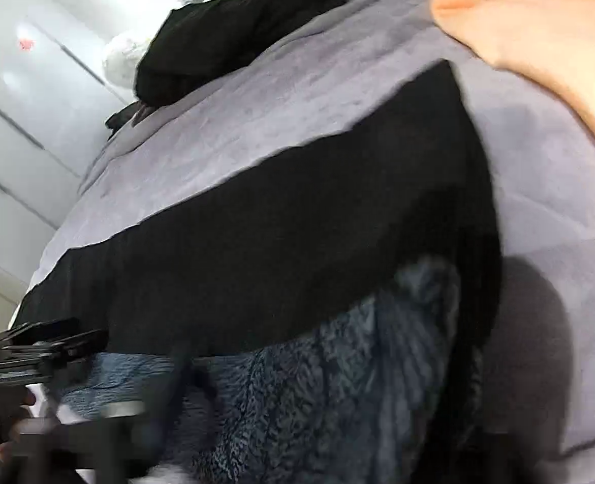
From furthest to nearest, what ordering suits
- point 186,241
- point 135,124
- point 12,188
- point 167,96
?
point 12,188 → point 135,124 → point 167,96 → point 186,241

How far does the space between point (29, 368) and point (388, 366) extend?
22.7 cm

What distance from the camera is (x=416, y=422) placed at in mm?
62

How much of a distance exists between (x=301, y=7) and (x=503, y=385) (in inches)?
21.85

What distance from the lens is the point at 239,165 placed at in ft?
0.769

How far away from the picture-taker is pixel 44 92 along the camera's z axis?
53.54 inches

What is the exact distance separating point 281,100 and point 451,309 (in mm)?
263

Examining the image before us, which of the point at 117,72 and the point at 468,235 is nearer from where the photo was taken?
the point at 468,235

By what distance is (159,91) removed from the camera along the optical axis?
0.546 metres

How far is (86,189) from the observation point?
2.530ft

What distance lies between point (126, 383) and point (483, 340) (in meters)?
0.171

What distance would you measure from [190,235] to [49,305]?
0.335 m

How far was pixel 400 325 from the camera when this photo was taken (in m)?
0.078

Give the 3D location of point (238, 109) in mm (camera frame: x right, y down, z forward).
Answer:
(-66, -156, 340)

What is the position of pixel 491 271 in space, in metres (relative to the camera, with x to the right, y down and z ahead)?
(0.061, 0.008, 0.085)

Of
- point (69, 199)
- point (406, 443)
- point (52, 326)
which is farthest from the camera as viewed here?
point (69, 199)

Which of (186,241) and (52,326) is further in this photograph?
(52,326)

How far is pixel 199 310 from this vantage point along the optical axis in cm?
15.4

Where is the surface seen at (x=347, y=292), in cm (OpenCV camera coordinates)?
(1.7, 1.7, 10.6)

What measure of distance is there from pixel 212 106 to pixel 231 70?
0.130 metres

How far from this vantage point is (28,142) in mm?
1261

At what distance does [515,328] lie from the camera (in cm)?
7.4

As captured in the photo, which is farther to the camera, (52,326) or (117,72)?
(117,72)
